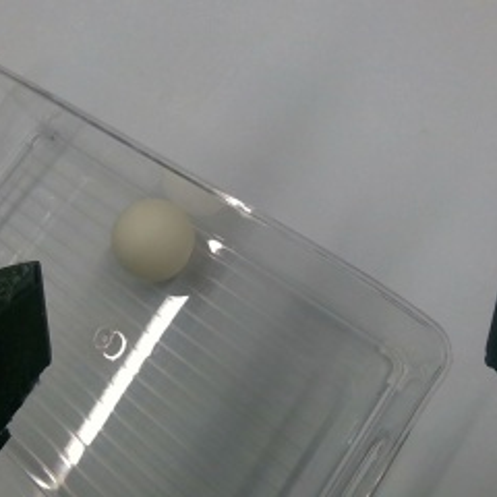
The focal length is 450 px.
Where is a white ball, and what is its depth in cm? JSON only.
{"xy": [152, 232], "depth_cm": 22.7}
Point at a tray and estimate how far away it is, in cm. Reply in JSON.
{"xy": [241, 377], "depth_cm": 22.0}
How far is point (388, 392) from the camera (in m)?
0.206
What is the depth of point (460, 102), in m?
0.236
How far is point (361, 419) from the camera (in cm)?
20.4
